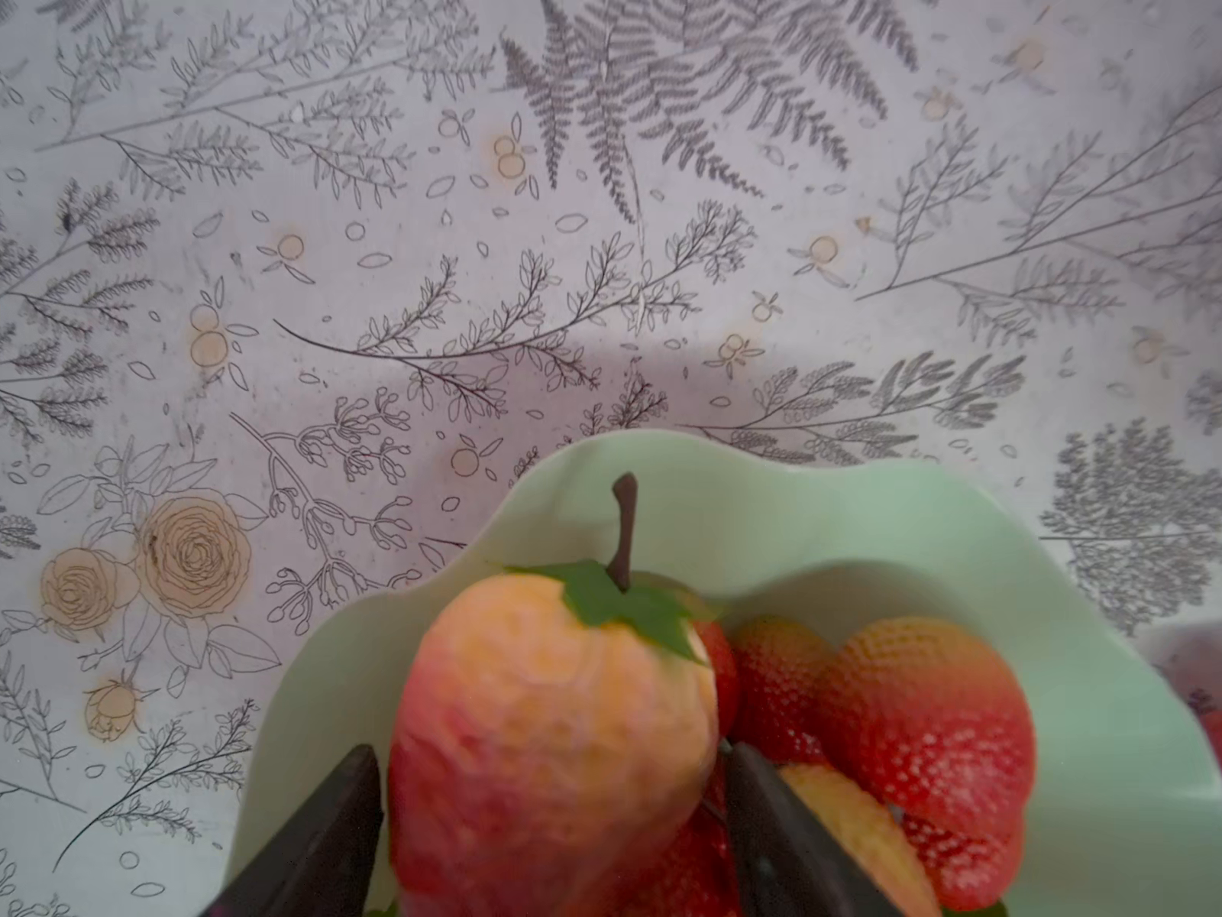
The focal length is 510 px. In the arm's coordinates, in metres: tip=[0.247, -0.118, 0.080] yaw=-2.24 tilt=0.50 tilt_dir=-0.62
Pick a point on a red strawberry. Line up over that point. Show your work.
Red strawberry: at (961, 867)
Where the gripper would land: (558, 768)
Error right in the image ≈ 0.071 m
Error up in the image ≈ -0.014 m
Image right, in the arm's axes = (cos(yaw), sin(yaw)) = (cos(-2.24), sin(-2.24)) = (-0.620, -0.784)
Image up, in the arm's axes = (-sin(yaw), cos(yaw)) = (0.784, -0.620)
Move = error right × image right + error up × image up = 0.071 × (-0.620, -0.784) + (-0.014) × (0.784, -0.620) = (-0.055, -0.047) m
Target = tip + move = (0.247, -0.118) + (-0.055, -0.047) = (0.192, -0.165) m
Distance to move = √((-0.055)² + (-0.047)²) = 0.072 m
Lined up to begin with (within 0.02 m)? 0.072 ≥ 0.02, so no
